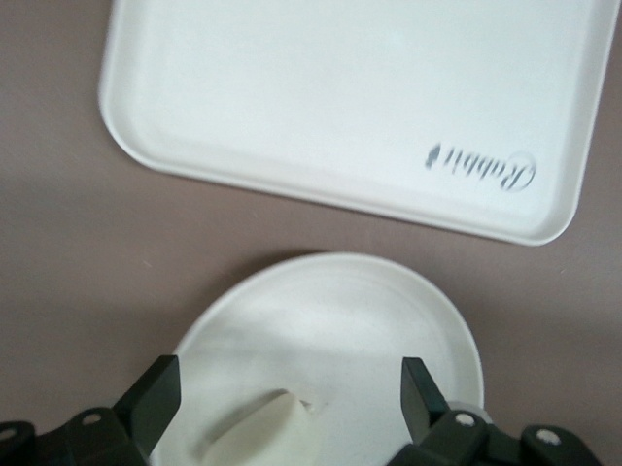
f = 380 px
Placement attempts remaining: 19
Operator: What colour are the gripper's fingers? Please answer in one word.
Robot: Black
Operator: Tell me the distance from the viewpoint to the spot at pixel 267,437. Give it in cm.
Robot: 22.4 cm from the camera.
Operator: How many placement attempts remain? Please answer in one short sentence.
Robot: There are 19 placement attempts remaining.
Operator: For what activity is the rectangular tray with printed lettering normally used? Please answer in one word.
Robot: Serving
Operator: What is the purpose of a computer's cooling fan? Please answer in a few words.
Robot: To prevent components from overheating.
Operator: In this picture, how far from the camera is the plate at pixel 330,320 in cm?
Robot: I'd say 24.5 cm.
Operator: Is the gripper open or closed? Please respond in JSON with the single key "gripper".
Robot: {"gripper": "open"}
